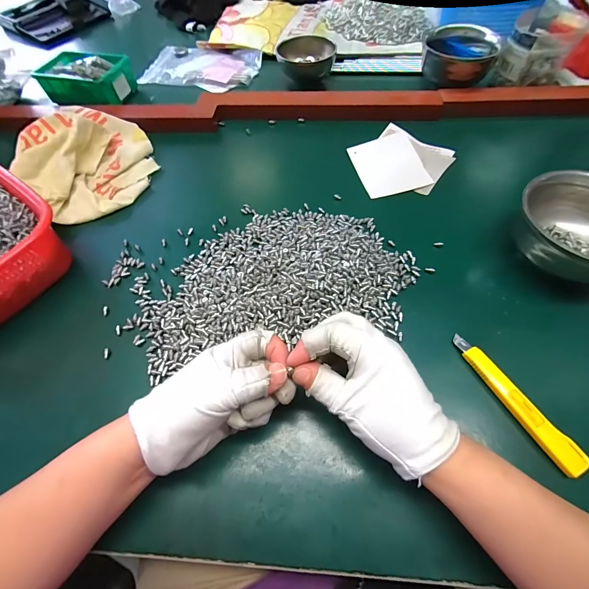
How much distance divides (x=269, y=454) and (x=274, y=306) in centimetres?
13.5

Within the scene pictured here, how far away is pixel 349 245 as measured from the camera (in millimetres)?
347

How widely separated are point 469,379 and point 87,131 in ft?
1.905

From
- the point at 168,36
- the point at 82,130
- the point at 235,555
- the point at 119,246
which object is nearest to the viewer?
the point at 235,555

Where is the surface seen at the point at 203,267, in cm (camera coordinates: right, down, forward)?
(-10.7, -3.3, 35.3)

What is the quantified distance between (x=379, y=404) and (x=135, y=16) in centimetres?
112.5

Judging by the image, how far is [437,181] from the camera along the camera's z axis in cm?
40.4

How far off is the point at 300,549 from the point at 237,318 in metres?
0.195

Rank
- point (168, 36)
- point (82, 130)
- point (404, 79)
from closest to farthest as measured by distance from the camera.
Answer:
point (82, 130) < point (404, 79) < point (168, 36)

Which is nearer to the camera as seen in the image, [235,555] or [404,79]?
[235,555]

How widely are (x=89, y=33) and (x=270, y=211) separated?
0.822m

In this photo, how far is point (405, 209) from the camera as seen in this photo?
15.44 inches

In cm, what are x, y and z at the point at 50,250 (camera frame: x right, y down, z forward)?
(-26.7, -4.8, 32.5)

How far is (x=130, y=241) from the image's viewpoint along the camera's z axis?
0.379m

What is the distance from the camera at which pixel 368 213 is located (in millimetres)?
390

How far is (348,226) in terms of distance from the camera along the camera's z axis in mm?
375

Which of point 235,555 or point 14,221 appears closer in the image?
point 235,555

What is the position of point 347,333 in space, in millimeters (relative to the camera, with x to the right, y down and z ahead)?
(37, 28, 210)

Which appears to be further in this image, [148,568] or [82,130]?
[82,130]

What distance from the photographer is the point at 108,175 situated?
0.440 m

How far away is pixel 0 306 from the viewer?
1.015 feet

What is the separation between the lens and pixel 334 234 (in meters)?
0.358

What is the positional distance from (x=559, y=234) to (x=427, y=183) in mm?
159
